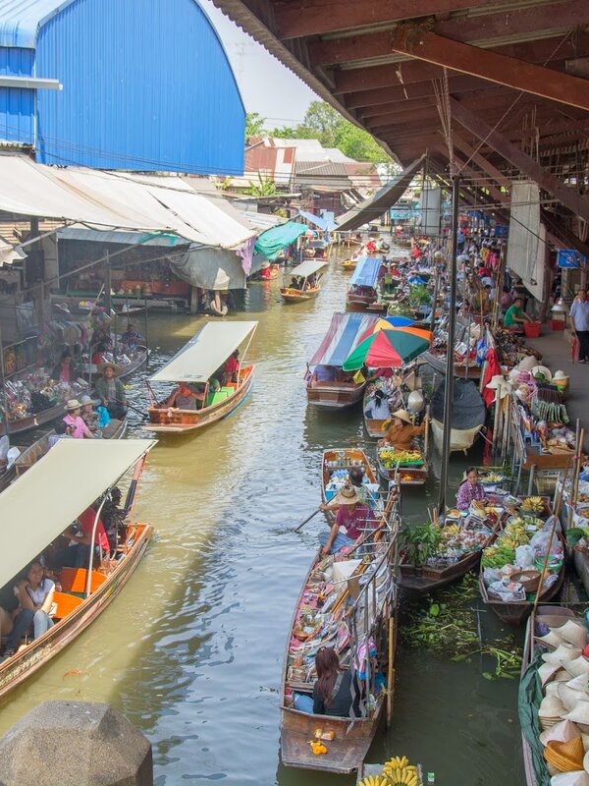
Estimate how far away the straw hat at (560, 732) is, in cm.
693.8
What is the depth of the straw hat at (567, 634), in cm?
835.9
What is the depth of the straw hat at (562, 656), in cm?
799.6
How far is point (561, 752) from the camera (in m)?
6.730
